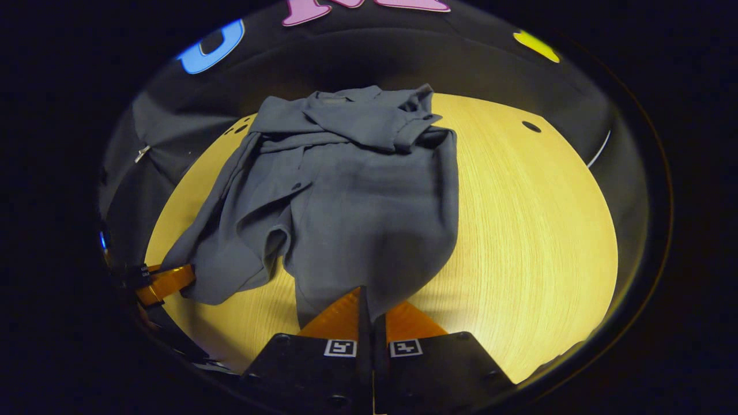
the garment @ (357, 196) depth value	200 millimetres
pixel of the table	(519, 230)
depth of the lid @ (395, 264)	not in the image
